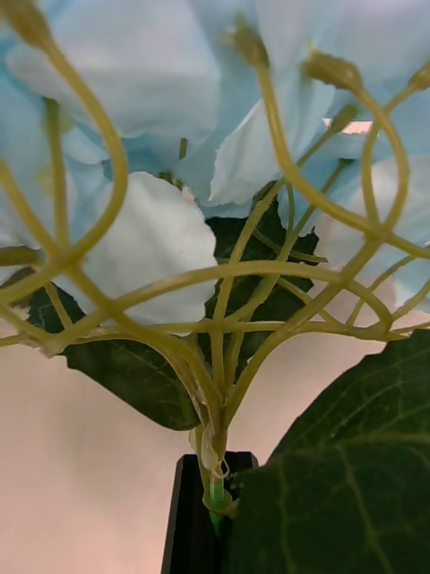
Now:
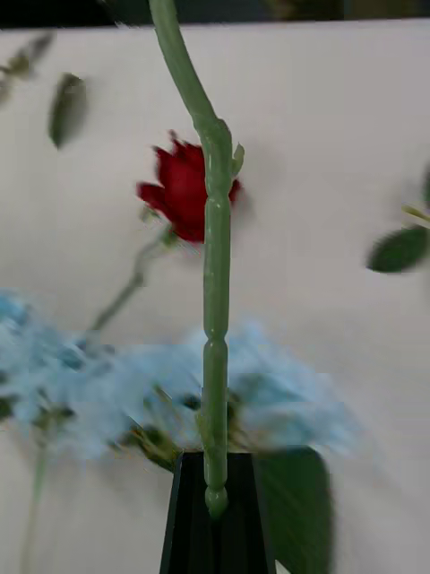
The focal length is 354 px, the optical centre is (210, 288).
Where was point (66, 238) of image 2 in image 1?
out of view
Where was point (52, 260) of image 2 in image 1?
out of view
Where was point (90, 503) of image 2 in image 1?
out of view
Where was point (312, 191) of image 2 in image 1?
out of view
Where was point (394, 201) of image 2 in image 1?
out of view
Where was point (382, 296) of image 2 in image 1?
out of view
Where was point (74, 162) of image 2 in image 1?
out of view
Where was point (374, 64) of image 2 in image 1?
out of view
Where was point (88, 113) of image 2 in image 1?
out of view
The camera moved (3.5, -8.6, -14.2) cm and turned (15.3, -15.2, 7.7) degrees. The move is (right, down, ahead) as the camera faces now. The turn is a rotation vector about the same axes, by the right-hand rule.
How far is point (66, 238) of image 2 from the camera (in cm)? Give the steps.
In image 1: out of view, so can't triangulate
Depth by eye ~ 44.0 cm
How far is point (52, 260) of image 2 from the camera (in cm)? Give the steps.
In image 1: out of view, so can't triangulate
Depth by eye ~ 44.3 cm
